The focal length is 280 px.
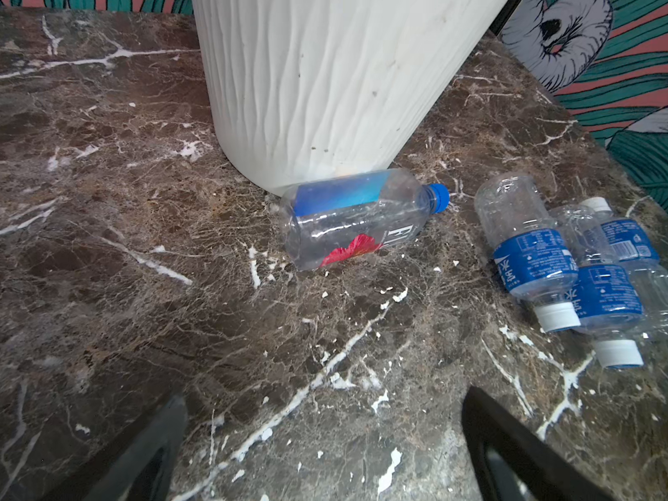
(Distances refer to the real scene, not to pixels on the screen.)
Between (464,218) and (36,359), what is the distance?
42.3cm

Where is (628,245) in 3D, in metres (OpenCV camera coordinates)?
(0.331, -0.005, 0.332)

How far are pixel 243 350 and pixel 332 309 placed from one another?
0.273ft

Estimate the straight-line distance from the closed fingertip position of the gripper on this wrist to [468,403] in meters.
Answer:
0.049

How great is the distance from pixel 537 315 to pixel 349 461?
22.3 cm

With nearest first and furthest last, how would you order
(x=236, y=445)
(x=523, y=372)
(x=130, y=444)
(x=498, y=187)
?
(x=130, y=444)
(x=236, y=445)
(x=523, y=372)
(x=498, y=187)

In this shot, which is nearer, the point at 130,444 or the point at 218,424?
the point at 130,444

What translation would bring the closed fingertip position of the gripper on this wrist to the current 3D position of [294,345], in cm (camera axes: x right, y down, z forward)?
(-2.9, 2.6, 14.4)

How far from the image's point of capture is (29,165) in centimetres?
23.8

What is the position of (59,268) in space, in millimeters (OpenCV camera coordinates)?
(-216, 13, 212)

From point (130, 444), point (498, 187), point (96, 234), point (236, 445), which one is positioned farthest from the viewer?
point (498, 187)

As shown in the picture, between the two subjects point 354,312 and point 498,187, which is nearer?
point 354,312

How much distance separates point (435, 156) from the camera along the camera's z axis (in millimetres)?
404

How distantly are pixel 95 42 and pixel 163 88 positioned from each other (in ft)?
0.340

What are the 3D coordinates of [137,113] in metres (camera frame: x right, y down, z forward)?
(-0.214, -0.140, 0.293)

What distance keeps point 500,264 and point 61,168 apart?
444 millimetres

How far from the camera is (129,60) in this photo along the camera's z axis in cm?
32.1

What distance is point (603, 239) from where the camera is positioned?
0.314m

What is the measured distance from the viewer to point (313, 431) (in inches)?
8.54

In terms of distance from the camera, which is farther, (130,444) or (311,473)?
(311,473)

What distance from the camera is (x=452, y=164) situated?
1.328ft

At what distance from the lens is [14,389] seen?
17.7 cm

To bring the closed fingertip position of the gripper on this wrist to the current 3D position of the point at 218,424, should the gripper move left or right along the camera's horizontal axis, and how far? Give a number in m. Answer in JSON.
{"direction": "left", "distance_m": 0.078}

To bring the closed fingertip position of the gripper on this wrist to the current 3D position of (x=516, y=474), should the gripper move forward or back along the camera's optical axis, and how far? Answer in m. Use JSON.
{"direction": "back", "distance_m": 0.021}

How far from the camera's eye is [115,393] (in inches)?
7.54

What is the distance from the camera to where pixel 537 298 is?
0.292 meters

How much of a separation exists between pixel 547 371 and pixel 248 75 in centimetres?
37.6
